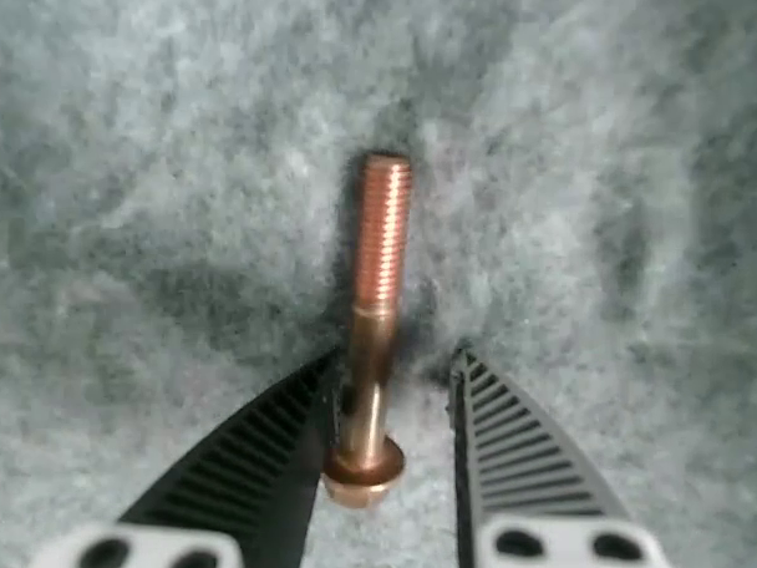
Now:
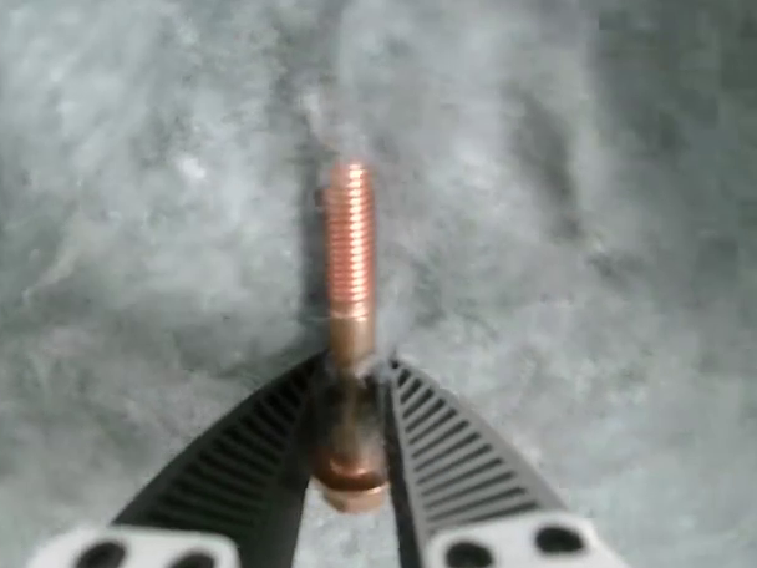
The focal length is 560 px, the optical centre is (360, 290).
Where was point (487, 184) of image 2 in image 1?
[561, 253]
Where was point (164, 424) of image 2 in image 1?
[171, 392]
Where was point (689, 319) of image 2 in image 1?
[697, 417]
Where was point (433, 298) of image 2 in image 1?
[478, 340]
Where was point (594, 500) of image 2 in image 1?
hidden
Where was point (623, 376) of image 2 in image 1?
[622, 452]
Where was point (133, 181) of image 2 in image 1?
[226, 153]
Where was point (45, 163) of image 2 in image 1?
[139, 110]
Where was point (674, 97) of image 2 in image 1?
[754, 223]
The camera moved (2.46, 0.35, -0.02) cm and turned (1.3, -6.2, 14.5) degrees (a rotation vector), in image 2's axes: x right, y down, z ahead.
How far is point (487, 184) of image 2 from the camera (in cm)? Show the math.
In image 1: (561, 253)
Lens distortion: small
Corrected for the turn = (561, 253) rotated by (-1.3, 6.2, -14.5) degrees = (616, 205)
Shift in x = 616 - 487 = 129 px
Pixels from centre = 616 - 360 = 256 px
Depth = (focal length * move right - pixels from centre * move ahead) / shift = (560 * 2.46 - 256 * (-0.02)) / 129 = (1377.6 - (-5.12)) / 129 = 1382.72 / 129 = 10.7 cm
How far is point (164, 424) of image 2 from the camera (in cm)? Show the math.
In image 1: (171, 392)
Lens distortion: small
Corrected for the turn = (171, 392) rotated by (-1.3, 6.2, -14.5) degrees = (267, 438)
Shift in x = 267 - 164 = 103 px
Pixels from centre = 267 - 360 = -93 px
Depth = (focal length * move right - pixels from centre * move ahead) / shift = (560 * 2.46 - (-93) * (-0.02)) / 103 = (1377.6 - 1.86) / 103 = 1375.74 / 103 = 13.4 cm
